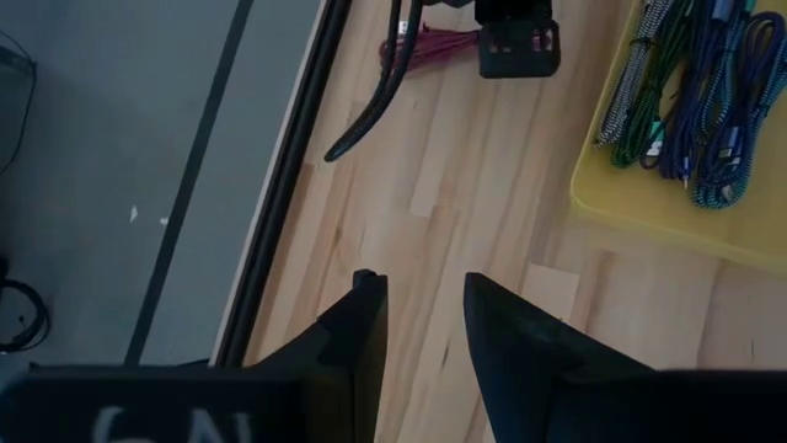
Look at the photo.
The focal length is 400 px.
**Question:** If the gripper moves 100 millimetres in the direction it points, is it still short of the yellow tray at (627, 197), or not? Reply YES or NO.
**Answer:** YES.

**Question:** Relative to the gripper, how far over to the left or right is the yellow tray at (627, 197)? [millimeters]
**Answer:** right by 182

